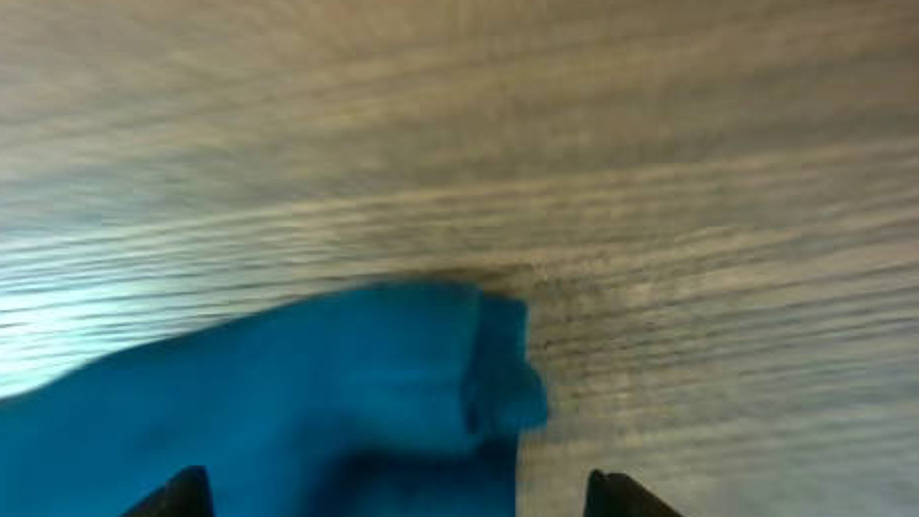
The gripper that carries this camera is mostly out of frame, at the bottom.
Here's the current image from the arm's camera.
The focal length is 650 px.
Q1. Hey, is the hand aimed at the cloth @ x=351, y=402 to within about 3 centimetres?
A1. yes

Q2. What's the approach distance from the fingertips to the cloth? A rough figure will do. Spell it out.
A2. three centimetres

